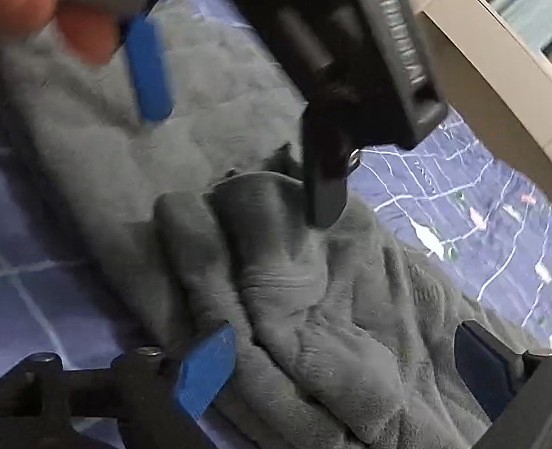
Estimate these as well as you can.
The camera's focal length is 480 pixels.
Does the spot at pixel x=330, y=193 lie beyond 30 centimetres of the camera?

no

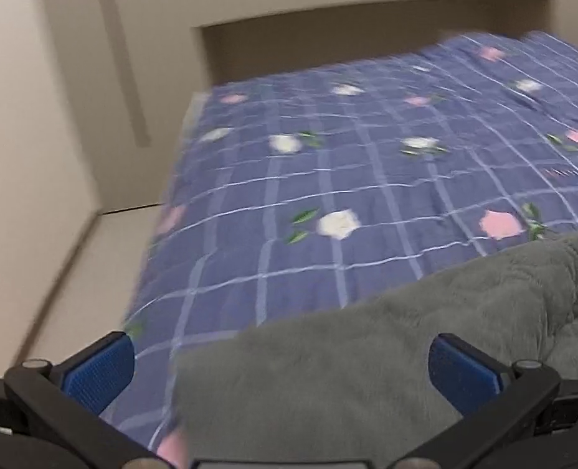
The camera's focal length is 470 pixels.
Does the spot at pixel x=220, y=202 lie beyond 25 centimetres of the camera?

yes

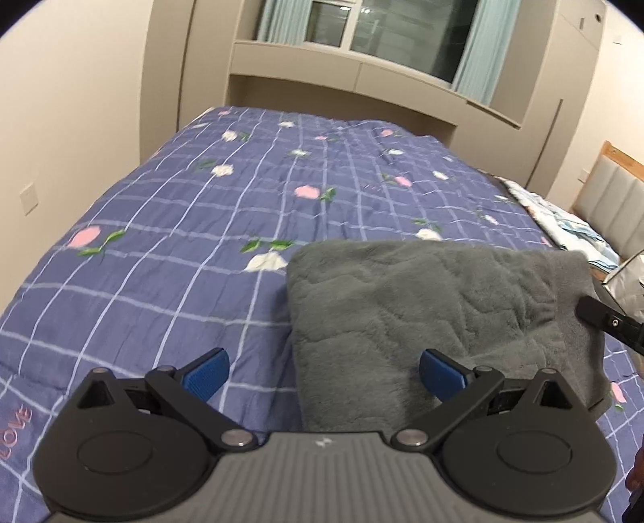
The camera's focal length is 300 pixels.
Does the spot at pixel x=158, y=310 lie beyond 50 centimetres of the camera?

no

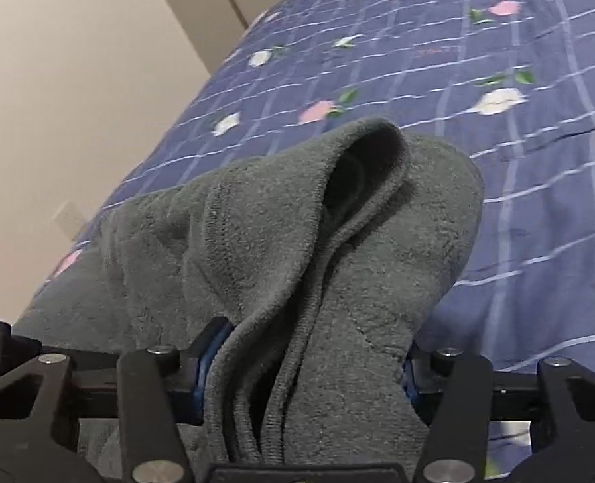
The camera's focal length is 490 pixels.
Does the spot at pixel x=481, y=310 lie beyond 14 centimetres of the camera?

yes

